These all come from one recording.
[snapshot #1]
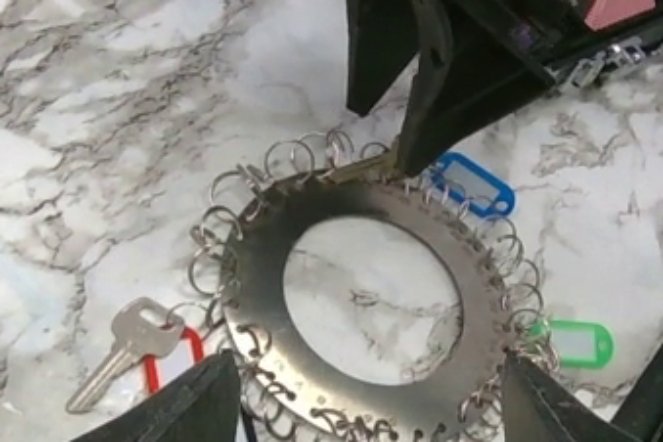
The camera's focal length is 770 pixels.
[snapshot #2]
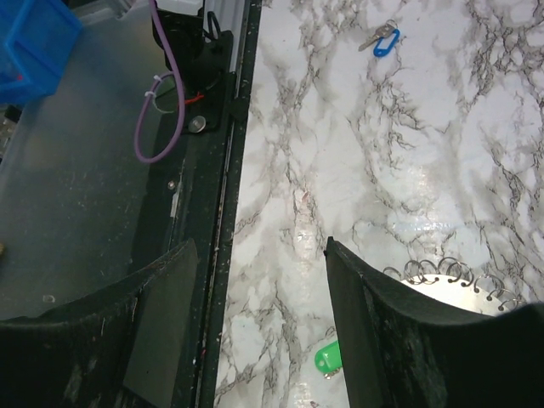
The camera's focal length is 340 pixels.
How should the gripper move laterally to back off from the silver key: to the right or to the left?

left

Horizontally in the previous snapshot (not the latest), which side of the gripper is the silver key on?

left

